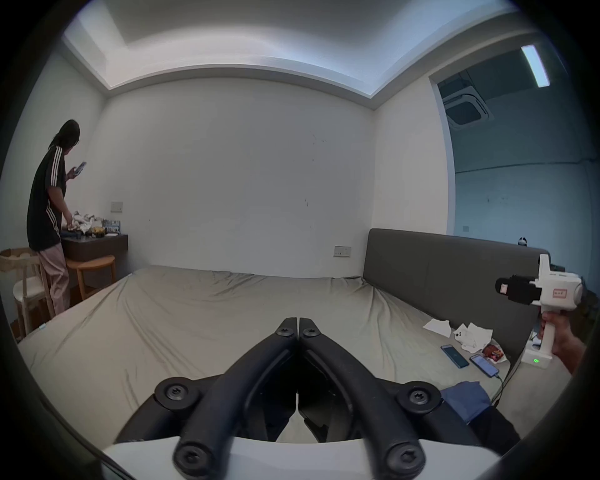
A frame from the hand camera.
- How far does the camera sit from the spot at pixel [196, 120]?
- 114.8 cm
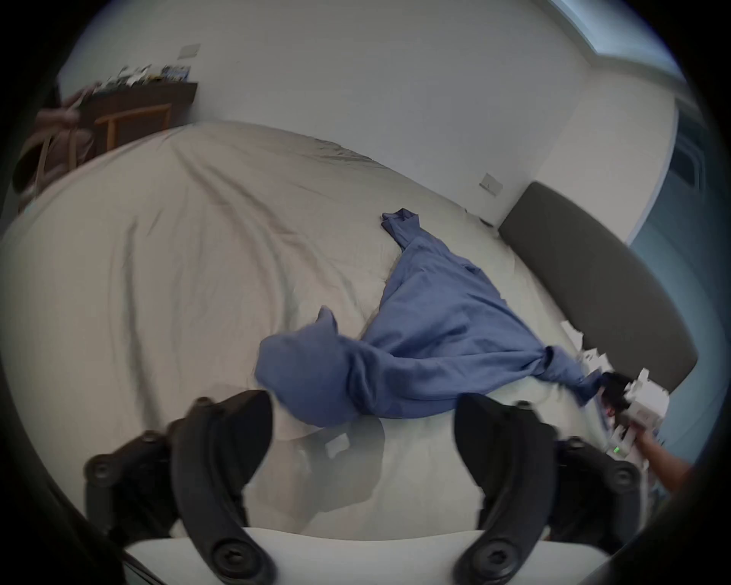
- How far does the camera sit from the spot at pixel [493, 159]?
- 105.0 cm
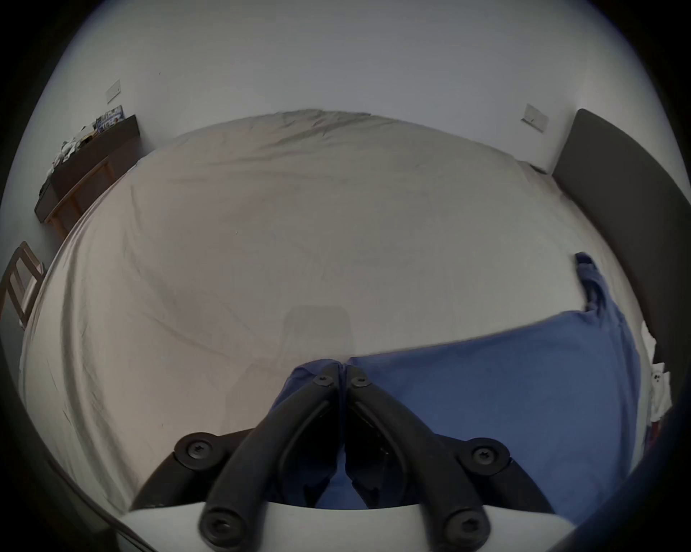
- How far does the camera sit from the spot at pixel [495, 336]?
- 13.9 cm
